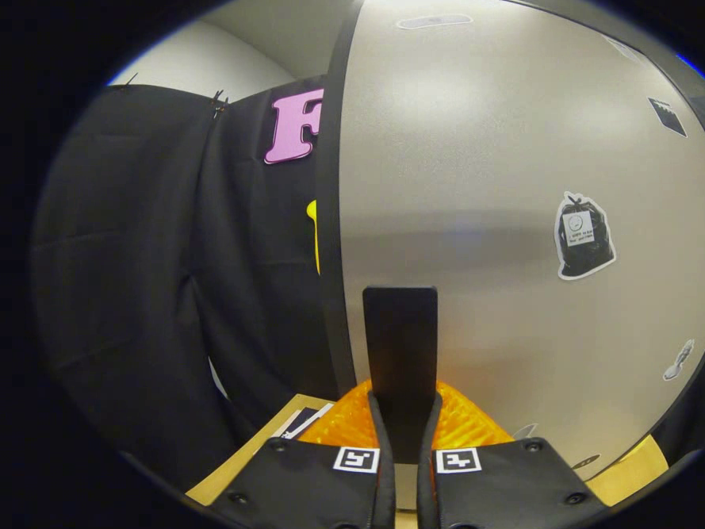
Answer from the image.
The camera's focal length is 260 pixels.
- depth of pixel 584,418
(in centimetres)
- 10.6 centimetres.
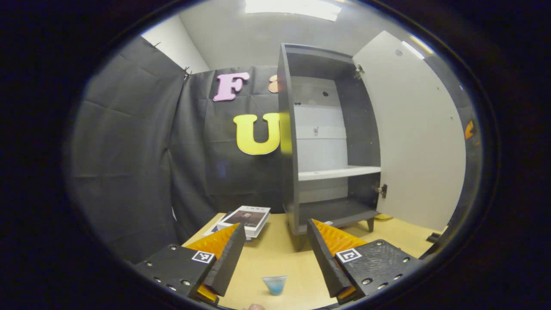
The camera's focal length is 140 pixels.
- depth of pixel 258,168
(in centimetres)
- 91.5 centimetres.
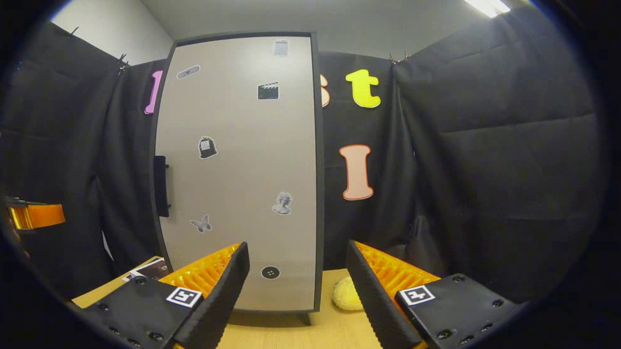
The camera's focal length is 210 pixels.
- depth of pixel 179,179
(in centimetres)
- 38.0 centimetres.
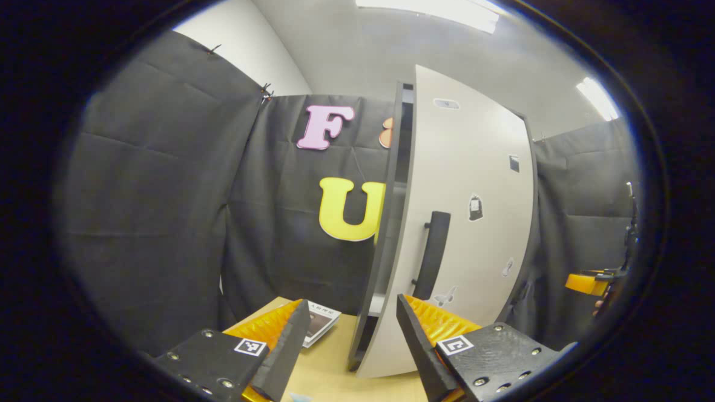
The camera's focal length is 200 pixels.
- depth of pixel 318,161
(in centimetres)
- 101.7 centimetres.
